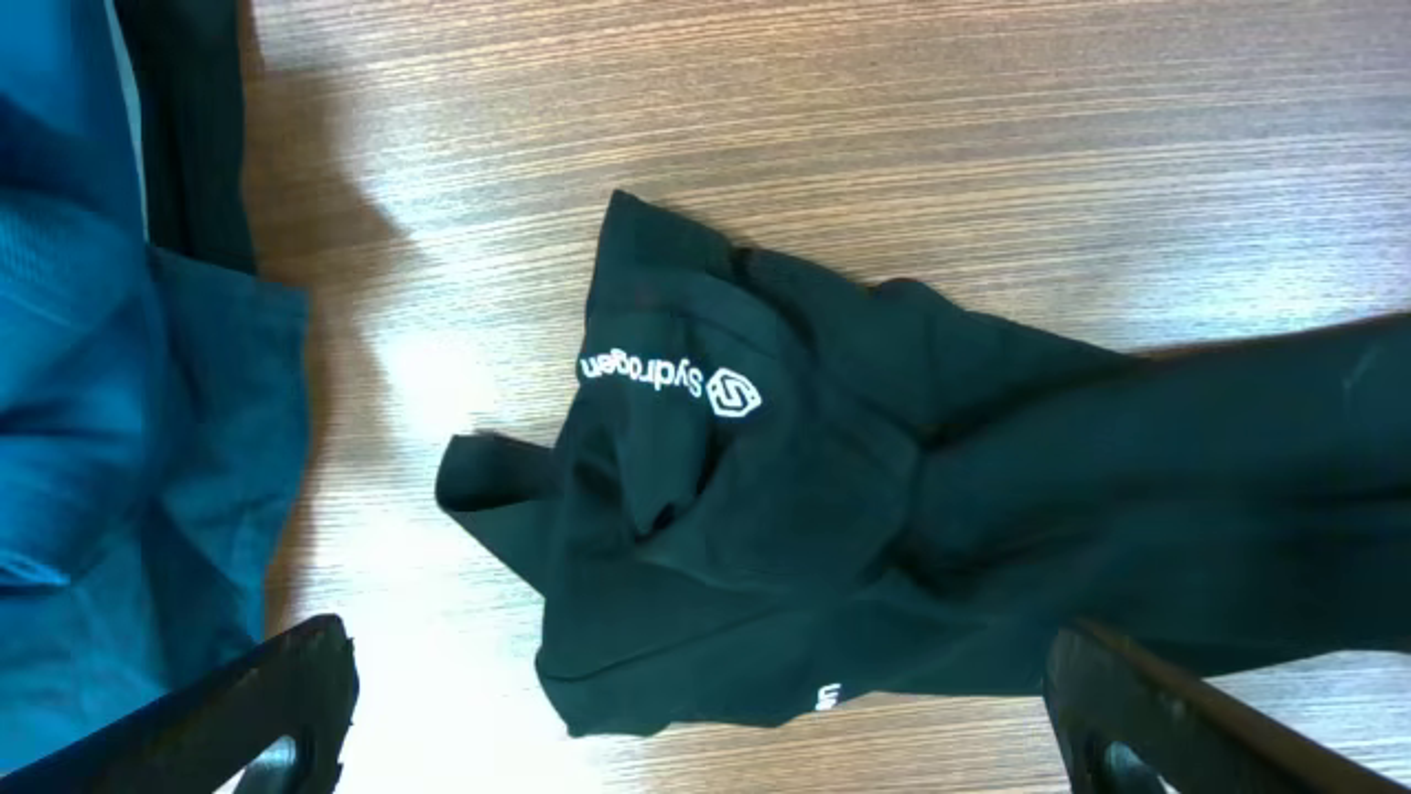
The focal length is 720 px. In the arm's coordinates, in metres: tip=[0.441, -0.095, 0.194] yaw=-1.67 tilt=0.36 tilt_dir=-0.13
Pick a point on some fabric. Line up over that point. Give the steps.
Fabric: pixel (865, 477)
Going straight down, the gripper lands at: (698, 452)
Gap right in the image ~ 0.067 m
Gap up in the image ~ -0.015 m
Image right, in the arm's axes = (cos(yaw), sin(yaw)) = (cos(-1.67), sin(-1.67)) = (-0.099, -0.995)
Image up, in the arm's axes = (-sin(yaw), cos(yaw)) = (0.995, -0.099)
Move = gap right * image right + gap up * image up = 0.067 * (-0.099, -0.995) + (-0.015) * (0.995, -0.099) = (-0.022, -0.065) m
New position = tip + move = (0.441, -0.095) + (-0.022, -0.065) = (0.419, -0.160) m
Distance to move = sqrt((-0.022)**2 + (-0.065)**2) = 0.069 m
Lined up before the move (within 0.02 m)? 0.069 >= 0.02, so no
